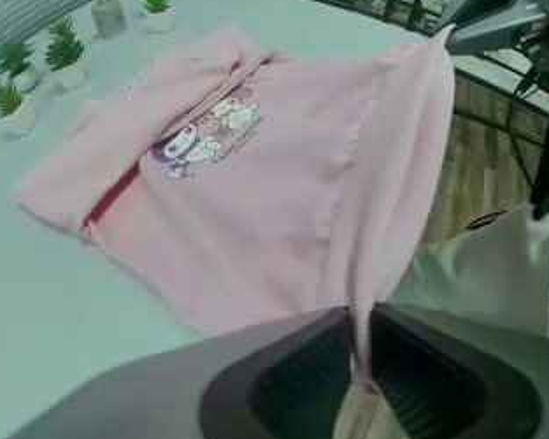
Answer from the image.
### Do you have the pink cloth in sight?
yes

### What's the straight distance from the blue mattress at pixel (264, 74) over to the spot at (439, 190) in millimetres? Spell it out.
not in the image

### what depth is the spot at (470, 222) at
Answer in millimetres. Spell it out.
one thousand twelve millimetres

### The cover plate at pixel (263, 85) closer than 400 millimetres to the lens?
cover plate not visible

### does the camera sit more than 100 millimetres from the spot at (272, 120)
yes

